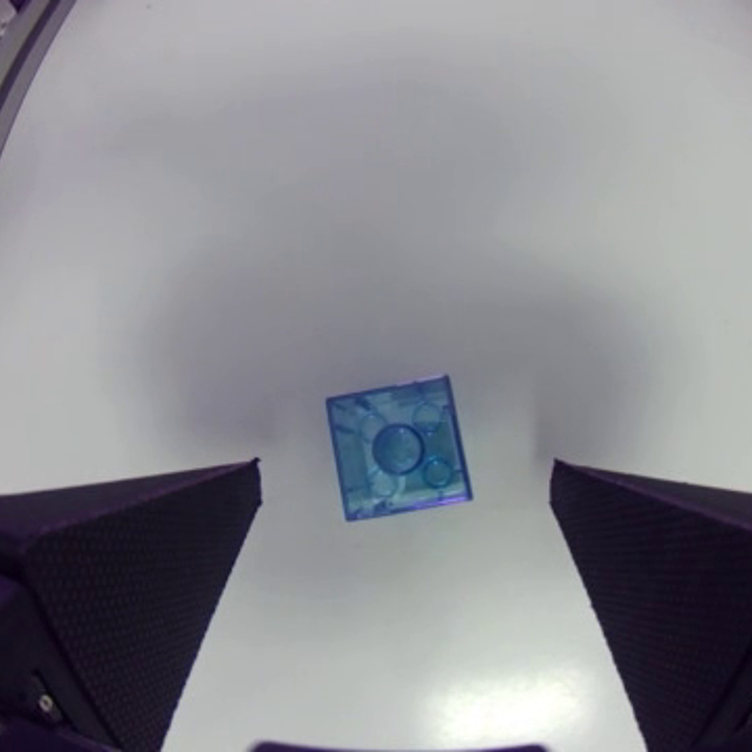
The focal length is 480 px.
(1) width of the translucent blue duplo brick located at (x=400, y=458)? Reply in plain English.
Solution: The physical width of the translucent blue duplo brick located at (x=400, y=458) comes out to 0.031 m.
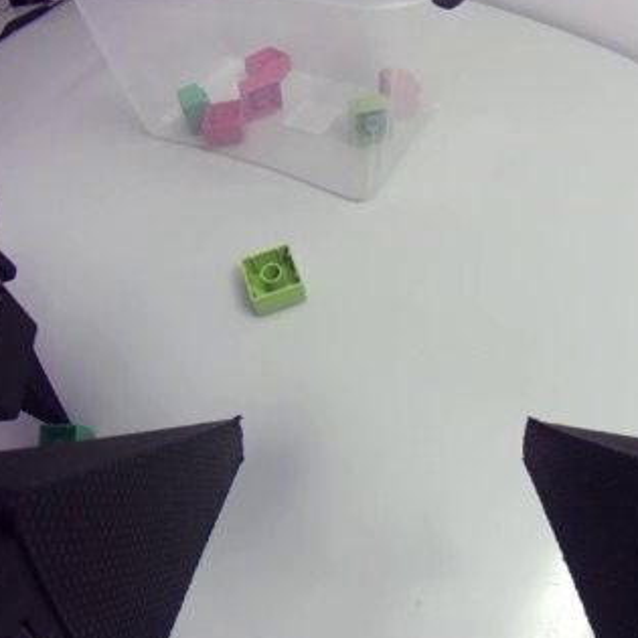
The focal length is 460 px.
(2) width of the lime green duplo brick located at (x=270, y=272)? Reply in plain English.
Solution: The physical width of the lime green duplo brick located at (x=270, y=272) comes out to 0.031 m.
